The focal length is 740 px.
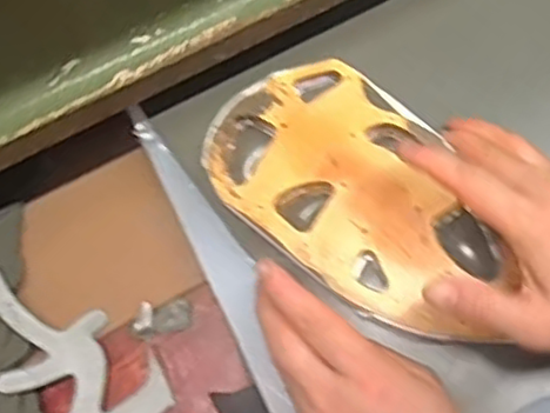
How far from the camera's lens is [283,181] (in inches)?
16.32

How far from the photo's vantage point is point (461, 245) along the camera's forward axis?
0.41 meters

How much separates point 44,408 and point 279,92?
9.01 inches

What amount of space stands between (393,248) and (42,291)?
8.70 inches

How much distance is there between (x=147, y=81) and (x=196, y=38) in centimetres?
3.6

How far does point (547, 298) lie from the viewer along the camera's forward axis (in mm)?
329

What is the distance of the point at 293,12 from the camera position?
0.41 metres

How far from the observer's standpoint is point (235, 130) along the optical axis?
1.436 feet

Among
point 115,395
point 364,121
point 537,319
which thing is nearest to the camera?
point 537,319

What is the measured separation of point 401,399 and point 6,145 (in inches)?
9.40

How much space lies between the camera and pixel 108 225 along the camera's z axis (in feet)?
1.62

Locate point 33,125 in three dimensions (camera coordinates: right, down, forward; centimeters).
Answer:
(-12.1, -4.1, 40.9)

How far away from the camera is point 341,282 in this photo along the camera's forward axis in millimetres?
396

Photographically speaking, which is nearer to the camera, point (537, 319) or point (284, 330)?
point (537, 319)

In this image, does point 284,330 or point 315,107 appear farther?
point 315,107

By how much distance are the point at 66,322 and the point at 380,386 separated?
212 millimetres

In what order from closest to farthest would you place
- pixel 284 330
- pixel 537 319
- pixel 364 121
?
pixel 537 319 < pixel 284 330 < pixel 364 121

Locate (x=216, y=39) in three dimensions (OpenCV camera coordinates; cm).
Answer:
(-2.9, -8.9, 41.0)

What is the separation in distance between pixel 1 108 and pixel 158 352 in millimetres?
166

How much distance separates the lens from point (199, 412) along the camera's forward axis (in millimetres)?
460

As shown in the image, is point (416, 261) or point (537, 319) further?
point (416, 261)

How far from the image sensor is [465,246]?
41.2 centimetres

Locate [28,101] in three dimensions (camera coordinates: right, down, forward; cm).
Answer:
(-12.5, -5.4, 41.5)
